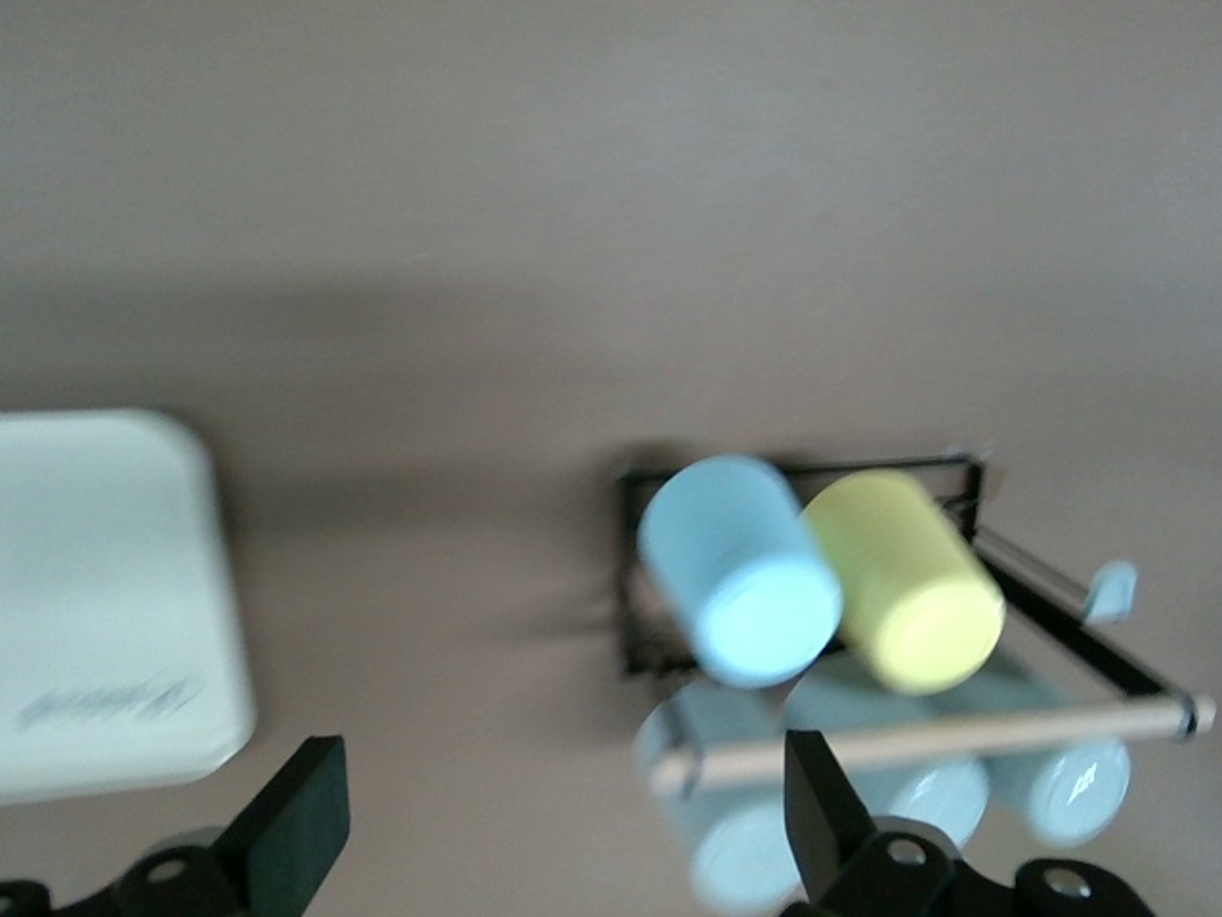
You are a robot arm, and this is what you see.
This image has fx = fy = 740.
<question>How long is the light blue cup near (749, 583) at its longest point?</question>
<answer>It measures roughly 0.103 m.</answer>
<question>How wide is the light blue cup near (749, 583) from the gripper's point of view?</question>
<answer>I'd estimate 0.066 m.</answer>
